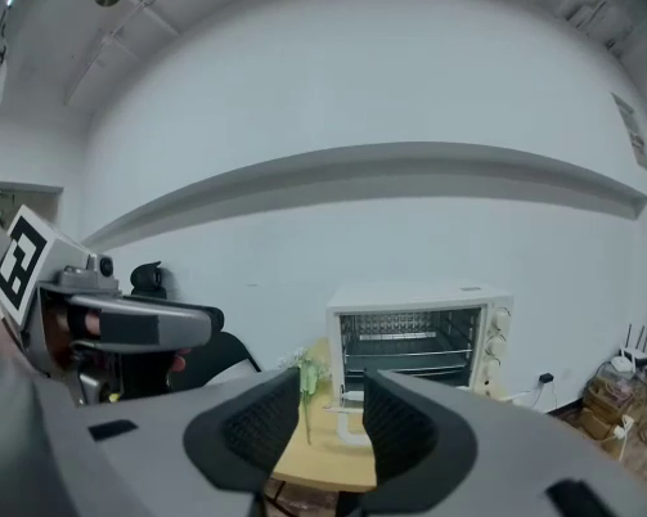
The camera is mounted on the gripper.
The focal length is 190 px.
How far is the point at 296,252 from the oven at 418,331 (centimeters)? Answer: 58.9
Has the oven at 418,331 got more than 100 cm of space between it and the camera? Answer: no
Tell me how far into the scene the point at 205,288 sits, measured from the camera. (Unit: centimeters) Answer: 96.8
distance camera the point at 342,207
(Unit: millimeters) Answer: 818
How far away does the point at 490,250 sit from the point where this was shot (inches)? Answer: 27.2
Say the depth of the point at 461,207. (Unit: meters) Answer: 0.717
